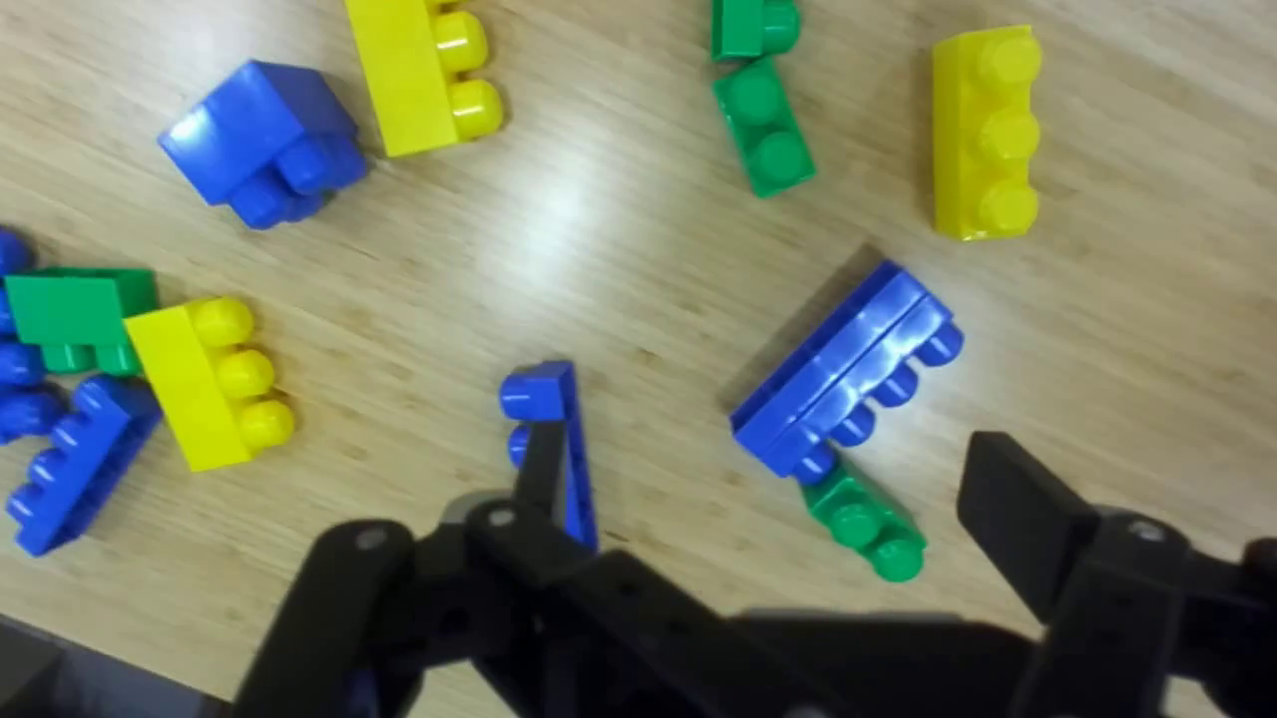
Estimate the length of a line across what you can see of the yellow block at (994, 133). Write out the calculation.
True size ~ 5.1 cm
Edges: (931, 133), (1040, 133)
Size in pixels = 1040 - 931 = 109 px
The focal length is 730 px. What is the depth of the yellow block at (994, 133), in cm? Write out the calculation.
Depth = focal length * true size / size in pixels = 730 * 5.1 / 109 = 34.2 cm
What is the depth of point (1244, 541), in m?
0.449
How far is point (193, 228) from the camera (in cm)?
42.0
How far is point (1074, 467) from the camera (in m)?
0.437
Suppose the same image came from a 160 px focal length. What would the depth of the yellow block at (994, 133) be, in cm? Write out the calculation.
Depth = focal length * true size / size in pixels = 160 * 5.1 / 109 = 7.5 cm
